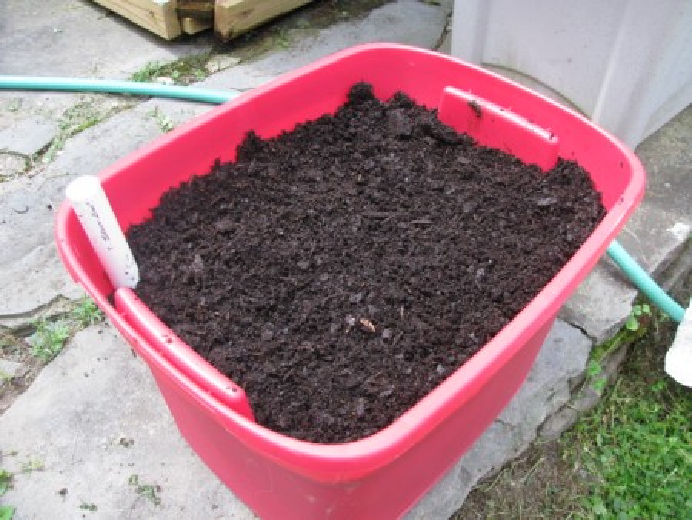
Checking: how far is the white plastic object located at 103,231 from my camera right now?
Approximately 89.9 cm.
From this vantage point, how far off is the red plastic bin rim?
Approximately 80.2 cm.
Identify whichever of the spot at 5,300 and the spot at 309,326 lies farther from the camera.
The spot at 5,300.
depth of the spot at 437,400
Approximately 79.1 cm.
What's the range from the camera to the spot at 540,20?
Approximately 133.8 cm.
